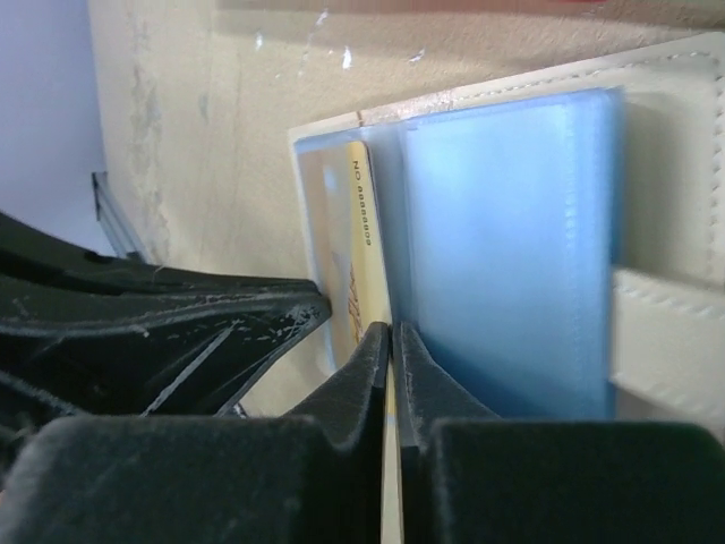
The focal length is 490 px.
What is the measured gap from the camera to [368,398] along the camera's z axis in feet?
0.284

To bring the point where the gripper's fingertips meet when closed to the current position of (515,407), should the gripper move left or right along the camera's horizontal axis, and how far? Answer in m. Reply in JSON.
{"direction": "right", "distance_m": 0.027}

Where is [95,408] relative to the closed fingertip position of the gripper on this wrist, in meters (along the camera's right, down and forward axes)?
(-0.095, 0.027, 0.014)

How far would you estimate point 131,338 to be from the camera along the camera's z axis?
161mm

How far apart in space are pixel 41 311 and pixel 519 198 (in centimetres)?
13.6

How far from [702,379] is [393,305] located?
3.12 inches

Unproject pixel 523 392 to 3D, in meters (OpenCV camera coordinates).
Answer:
(0.037, 0.028, 0.110)

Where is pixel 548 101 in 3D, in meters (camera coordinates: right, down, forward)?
(0.036, -0.033, 0.094)

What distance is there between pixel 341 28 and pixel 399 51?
0.033 meters

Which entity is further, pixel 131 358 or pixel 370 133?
pixel 131 358

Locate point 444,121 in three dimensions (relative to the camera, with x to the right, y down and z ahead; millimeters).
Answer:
(20, -36, 117)

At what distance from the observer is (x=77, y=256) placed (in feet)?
0.562

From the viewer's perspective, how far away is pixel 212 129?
0.942 ft

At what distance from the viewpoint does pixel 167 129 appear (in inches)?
14.25

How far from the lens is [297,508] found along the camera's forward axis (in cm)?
3.2

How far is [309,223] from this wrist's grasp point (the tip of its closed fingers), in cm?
6.1

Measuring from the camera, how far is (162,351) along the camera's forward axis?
16.9cm

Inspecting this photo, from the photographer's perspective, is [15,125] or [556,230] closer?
[556,230]

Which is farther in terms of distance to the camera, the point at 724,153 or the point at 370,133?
the point at 370,133

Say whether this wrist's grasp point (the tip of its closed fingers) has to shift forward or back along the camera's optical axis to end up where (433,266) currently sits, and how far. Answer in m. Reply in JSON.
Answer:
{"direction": "back", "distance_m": 0.021}

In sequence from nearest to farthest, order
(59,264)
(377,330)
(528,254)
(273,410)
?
(528,254) → (377,330) → (59,264) → (273,410)

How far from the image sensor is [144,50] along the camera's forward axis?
0.372m

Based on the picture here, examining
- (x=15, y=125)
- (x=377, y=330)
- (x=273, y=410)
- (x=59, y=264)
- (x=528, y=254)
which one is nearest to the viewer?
(x=528, y=254)

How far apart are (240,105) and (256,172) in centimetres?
3.5

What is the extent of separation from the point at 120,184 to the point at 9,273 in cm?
41.7

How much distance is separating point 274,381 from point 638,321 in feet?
0.720

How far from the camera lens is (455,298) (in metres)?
0.123
